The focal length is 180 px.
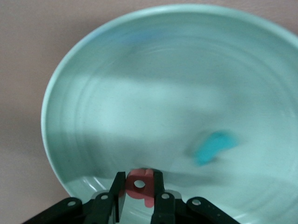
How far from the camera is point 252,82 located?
105mm

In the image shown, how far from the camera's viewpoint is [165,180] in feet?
0.498

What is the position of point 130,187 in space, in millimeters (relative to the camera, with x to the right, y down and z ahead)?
(-16, 59, 145)

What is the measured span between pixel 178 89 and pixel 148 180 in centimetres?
7.7

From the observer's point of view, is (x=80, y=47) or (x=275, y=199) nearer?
(x=80, y=47)

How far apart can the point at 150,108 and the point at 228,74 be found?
5.4 cm

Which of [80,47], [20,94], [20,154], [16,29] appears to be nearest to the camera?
[80,47]

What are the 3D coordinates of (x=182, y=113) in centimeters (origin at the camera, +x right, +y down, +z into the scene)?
(2.2, 0.0, 12.3)

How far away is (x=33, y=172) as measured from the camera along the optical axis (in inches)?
7.55

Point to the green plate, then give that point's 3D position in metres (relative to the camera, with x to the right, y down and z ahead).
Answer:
(153, 103), at (0.002, -0.007, 0.123)

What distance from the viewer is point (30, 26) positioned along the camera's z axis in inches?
4.82

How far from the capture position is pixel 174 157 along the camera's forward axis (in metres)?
0.140

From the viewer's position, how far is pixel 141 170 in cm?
15.0

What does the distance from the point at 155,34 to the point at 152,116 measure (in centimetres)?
5.4

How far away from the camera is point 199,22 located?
0.089 meters

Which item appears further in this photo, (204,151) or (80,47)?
(204,151)

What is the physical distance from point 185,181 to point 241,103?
0.250 ft

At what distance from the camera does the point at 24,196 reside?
0.215 meters
